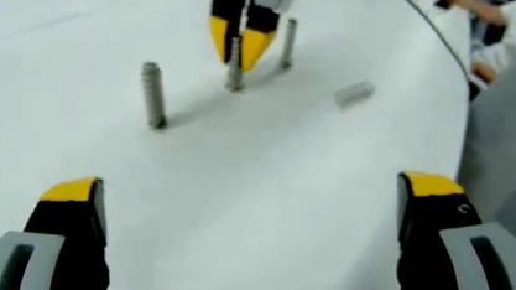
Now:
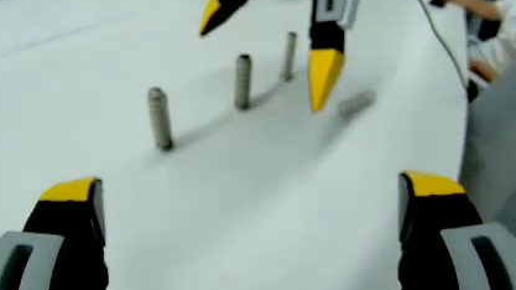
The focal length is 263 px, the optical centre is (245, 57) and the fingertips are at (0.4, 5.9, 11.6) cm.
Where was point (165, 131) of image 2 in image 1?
[158, 108]
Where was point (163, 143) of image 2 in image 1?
[156, 120]
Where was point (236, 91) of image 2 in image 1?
[231, 74]
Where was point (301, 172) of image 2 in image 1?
[294, 158]
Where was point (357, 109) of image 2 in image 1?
[354, 99]
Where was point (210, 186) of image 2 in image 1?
[201, 166]
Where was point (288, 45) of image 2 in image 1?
[289, 32]
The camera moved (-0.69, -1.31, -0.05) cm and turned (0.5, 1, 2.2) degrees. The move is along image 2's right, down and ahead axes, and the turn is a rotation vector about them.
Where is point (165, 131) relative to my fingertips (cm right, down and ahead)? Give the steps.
In image 1: (158, 108)
Lens distortion: too large to triangulate
Depth by eye ≈ 19.5 cm
Right of the camera ≈ -6.4 cm
Down from the camera ≈ 5.9 cm
From the fingertips = (right, down, depth) − fingertips = (-6.4, 5.9, 19.5) − (0.4, 5.9, 11.6) = (-6.8, 0.0, 7.9) cm
Between the fingers? no
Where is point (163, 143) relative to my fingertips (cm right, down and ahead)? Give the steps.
In image 1: (156, 120)
Lens distortion: small
Without the rotation = (156, 120) rotated by (-0.5, -1, -2.2) degrees = (153, 126)
Shift in y = 126 − 143 = -17 px
Pixels from centre = 126 − 57 = 69 px
Depth = (focal length × move down − pixels from centre × move ahead) ÷ shift = (263 × (-1.31) − 69 × (-0.05)) ÷ (-17) = (-344.53 − (-3.45)) ÷ (-17) = -341.08 ÷ (-17) = 20.1 cm
Right of the camera ≈ -6.7 cm
Down from the camera ≈ 7.1 cm
From the fingertips = (right, down, depth) − fingertips = (-6.7, 7.1, 20.1) − (0.4, 5.9, 11.6) = (-7.1, 1.2, 8.5) cm
Between the fingers? no
